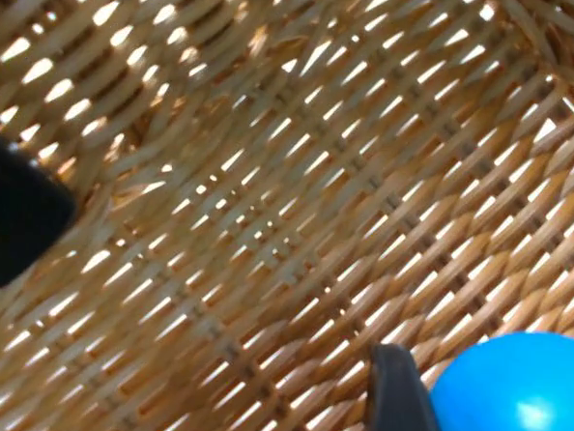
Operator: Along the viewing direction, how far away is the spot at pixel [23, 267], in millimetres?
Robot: 118 mm or so.
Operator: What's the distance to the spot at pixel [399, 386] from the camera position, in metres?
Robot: Around 0.098 m.
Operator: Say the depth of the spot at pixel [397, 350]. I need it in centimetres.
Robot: About 11.4 cm from the camera.
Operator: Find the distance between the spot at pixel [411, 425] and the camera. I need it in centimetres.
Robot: Somewhere near 8.6 cm.
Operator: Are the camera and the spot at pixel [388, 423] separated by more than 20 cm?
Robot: Nope
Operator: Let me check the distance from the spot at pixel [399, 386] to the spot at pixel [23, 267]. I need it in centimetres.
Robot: About 7.6 cm, straight-line.
